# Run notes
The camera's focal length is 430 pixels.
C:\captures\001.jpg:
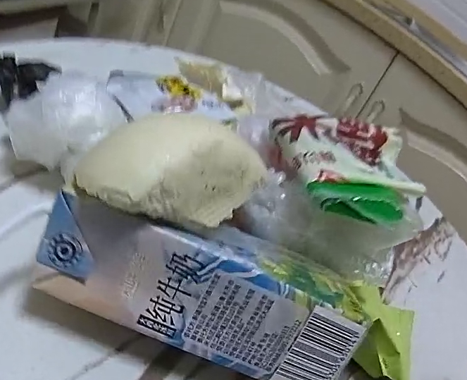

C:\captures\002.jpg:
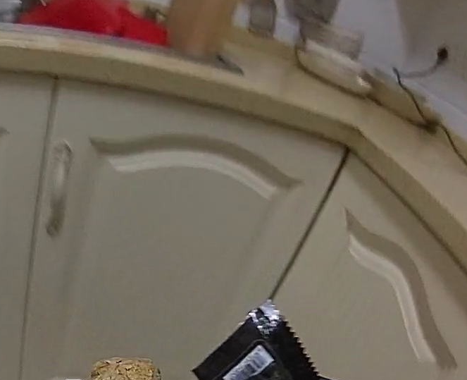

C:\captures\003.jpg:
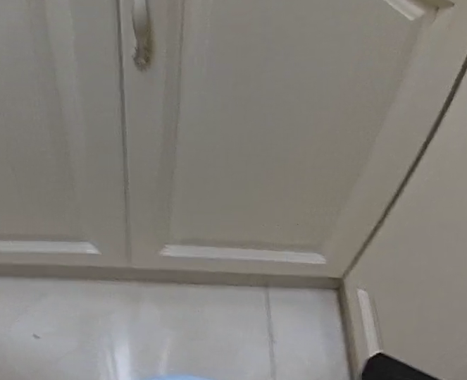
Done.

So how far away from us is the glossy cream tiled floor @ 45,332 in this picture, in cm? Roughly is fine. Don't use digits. eighty-two centimetres
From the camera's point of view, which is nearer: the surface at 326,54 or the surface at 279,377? the surface at 326,54
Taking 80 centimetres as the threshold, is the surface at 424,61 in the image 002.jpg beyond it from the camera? yep
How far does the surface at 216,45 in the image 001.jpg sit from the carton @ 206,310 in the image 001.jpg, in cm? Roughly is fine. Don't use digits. eighty-seven centimetres
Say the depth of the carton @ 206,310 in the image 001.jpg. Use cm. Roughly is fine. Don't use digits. sixteen centimetres
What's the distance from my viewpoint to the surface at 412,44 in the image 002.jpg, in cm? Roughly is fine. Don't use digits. one hundred forty-two centimetres
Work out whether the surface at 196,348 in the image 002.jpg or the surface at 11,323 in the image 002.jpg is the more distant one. the surface at 196,348 in the image 002.jpg
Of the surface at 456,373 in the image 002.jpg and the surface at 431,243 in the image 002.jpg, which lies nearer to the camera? the surface at 456,373 in the image 002.jpg
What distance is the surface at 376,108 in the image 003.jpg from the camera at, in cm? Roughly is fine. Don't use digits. sixty-one centimetres
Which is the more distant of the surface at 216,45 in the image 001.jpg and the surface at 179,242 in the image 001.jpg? the surface at 216,45 in the image 001.jpg
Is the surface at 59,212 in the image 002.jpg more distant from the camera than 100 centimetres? nope
